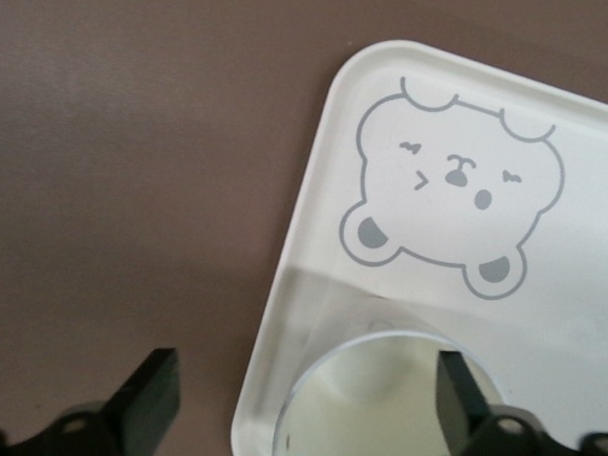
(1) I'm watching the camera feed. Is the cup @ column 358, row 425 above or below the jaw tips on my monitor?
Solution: Below
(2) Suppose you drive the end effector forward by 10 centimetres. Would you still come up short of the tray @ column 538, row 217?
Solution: No
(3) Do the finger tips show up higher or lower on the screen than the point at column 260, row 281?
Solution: Lower
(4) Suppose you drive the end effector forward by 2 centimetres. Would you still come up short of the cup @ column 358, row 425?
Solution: Yes
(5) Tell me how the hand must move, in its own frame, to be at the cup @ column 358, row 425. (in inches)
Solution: right 0.8, then down 1.5, then forward 1.4
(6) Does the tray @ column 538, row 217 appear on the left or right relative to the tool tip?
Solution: right
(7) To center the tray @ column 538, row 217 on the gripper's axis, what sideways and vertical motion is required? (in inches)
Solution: right 4.3, then up 1.9
